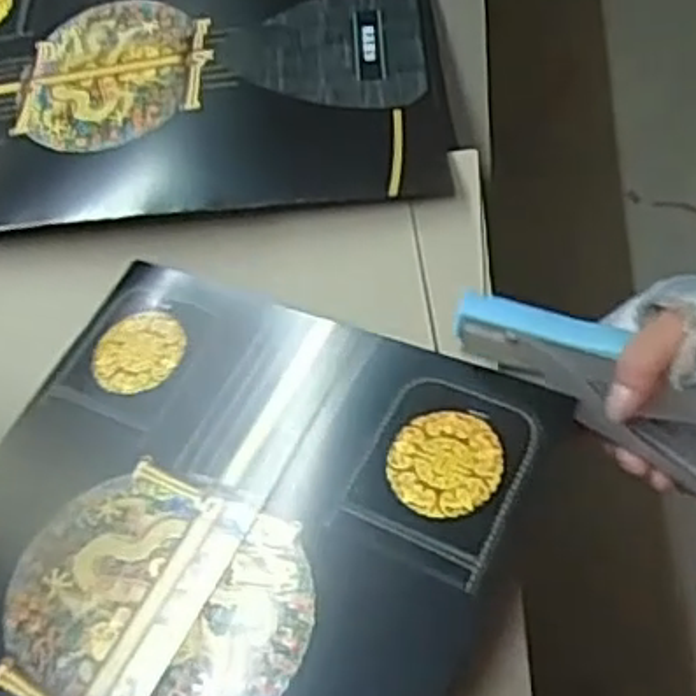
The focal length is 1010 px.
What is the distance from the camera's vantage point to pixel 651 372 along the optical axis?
1.462 feet

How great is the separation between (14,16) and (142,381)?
0.369 m

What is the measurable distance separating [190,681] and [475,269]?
277 millimetres

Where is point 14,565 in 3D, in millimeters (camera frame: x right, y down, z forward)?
(-176, 115, 533)

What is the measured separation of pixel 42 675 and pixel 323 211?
297 millimetres

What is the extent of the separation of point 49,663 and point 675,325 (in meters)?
0.324

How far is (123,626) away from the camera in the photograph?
47.5 centimetres

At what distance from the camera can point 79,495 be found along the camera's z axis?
20.76 inches

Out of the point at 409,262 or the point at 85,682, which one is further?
the point at 409,262

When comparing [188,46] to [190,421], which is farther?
[188,46]

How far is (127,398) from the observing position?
55.5 centimetres

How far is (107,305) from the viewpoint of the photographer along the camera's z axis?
0.596m

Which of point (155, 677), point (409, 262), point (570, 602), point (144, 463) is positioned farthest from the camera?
point (570, 602)

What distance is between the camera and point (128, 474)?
1.720ft

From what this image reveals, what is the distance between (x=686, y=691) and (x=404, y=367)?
0.963 metres

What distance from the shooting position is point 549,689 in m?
1.284

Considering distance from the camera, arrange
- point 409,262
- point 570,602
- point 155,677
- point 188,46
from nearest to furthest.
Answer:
point 155,677, point 409,262, point 188,46, point 570,602

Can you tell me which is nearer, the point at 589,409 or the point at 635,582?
the point at 589,409

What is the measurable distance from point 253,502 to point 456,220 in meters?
0.215

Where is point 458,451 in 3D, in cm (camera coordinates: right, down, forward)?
(5.2, 4.9, 48.2)

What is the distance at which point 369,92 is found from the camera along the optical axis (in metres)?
0.641

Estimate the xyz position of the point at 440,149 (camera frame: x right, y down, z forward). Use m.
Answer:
(0.058, -0.124, 0.627)

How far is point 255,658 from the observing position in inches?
17.67
